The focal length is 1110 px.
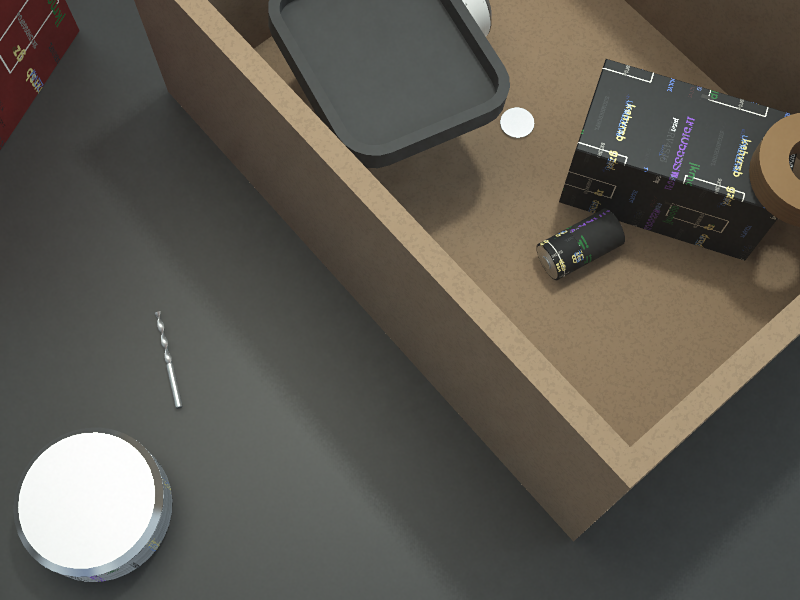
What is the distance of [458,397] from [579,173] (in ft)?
0.518

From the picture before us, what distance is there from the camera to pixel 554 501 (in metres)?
0.628

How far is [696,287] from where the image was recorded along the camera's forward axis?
0.708 meters

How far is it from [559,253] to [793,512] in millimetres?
208

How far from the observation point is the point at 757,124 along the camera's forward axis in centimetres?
66.4

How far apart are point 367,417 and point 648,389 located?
17.4cm

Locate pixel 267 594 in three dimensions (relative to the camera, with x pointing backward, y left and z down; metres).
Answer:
(-0.645, 0.077, 0.171)

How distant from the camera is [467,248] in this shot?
0.717m

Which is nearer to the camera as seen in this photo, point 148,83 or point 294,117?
point 294,117

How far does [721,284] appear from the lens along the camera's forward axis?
0.708 metres

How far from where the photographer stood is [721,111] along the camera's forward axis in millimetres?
667

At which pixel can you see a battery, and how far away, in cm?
(580, 244), 69.0 cm

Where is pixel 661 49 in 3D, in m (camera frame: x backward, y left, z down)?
(-0.768, -0.181, -0.173)

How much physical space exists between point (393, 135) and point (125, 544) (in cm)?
27.8

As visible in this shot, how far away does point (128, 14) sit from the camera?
0.781 metres

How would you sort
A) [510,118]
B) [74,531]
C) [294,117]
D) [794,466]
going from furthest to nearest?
[510,118]
[794,466]
[74,531]
[294,117]

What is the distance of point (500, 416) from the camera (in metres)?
0.601

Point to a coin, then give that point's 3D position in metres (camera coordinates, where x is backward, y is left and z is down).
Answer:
(517, 123), at (-0.746, -0.079, -0.118)

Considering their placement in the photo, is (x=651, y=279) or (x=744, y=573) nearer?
(x=744, y=573)
